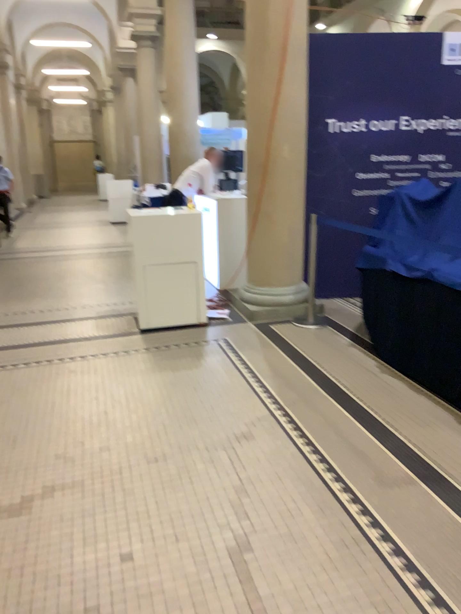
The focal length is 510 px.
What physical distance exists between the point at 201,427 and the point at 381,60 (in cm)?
373

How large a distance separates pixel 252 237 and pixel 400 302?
1726 mm

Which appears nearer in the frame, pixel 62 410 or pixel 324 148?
pixel 62 410

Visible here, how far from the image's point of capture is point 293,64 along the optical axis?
4.16 metres

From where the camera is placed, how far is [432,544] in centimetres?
191

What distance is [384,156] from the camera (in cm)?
486

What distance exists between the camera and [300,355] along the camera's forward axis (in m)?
3.84

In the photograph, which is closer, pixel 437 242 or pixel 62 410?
pixel 62 410

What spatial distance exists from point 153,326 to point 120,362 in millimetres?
702

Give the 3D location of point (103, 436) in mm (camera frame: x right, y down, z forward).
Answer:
(-671, 725, 2734)

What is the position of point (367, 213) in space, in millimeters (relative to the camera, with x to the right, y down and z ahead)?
(1280, -806, 4773)

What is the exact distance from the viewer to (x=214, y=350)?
3959 millimetres

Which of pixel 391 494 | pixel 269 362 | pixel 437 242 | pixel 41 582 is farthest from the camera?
pixel 269 362

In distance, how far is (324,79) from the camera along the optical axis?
473 centimetres

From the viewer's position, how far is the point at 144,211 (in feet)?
14.5

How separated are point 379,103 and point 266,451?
11.8 ft

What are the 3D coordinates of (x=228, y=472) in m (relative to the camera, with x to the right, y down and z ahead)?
(-0.01, 0.81, 2.40)

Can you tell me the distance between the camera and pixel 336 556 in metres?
1.88

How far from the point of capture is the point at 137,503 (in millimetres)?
2201

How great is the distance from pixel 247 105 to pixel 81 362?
8.36 ft

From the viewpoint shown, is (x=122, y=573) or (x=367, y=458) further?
(x=367, y=458)

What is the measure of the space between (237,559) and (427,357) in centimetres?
183

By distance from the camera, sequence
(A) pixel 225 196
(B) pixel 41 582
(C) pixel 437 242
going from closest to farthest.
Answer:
(B) pixel 41 582, (C) pixel 437 242, (A) pixel 225 196
